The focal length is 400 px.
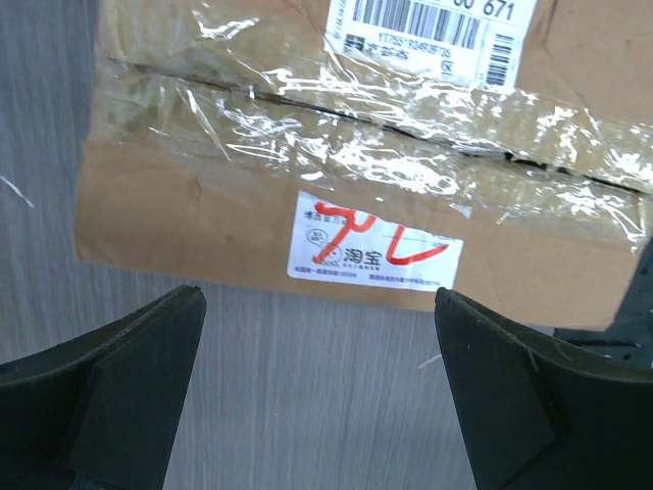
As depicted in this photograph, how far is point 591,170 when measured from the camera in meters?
0.173

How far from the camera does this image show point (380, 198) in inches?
6.41

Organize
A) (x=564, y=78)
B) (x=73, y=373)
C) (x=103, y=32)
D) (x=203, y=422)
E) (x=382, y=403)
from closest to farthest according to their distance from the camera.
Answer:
1. (x=73, y=373)
2. (x=103, y=32)
3. (x=564, y=78)
4. (x=203, y=422)
5. (x=382, y=403)

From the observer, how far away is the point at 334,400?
304 millimetres

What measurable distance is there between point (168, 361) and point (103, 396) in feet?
0.113

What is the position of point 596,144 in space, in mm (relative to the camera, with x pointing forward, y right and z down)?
(170, 115, -44)

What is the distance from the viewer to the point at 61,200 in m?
0.228

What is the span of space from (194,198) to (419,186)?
0.293 feet

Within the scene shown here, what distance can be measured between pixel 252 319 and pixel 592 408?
0.229m

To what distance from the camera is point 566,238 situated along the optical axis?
183mm

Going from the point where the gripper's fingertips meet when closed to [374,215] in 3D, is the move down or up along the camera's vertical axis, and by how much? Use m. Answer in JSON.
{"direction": "up", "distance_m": 0.031}

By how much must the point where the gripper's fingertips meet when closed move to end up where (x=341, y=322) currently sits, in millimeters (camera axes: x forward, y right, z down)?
(134, 13, 35)

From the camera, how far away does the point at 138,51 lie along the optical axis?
13.4cm

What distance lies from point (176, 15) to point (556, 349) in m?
0.147

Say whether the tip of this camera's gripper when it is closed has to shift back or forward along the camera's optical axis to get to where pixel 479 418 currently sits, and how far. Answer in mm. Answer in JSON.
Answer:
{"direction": "back", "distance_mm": 41}

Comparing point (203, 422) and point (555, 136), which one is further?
point (203, 422)

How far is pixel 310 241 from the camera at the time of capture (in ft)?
0.534

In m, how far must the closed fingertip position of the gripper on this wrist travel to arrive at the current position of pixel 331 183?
0.045

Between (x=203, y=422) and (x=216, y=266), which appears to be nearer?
(x=216, y=266)

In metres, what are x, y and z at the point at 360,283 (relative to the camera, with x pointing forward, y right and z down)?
(0.171, 0.014, 0.015)

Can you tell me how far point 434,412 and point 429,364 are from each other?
48mm

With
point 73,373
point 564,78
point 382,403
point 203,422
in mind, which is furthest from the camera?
point 382,403

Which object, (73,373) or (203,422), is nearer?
(73,373)

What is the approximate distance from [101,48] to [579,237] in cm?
20.8

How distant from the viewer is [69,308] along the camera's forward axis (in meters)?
0.248

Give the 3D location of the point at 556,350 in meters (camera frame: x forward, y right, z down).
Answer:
(0.086, 0.049, 0.022)

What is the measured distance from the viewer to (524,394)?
0.084 meters
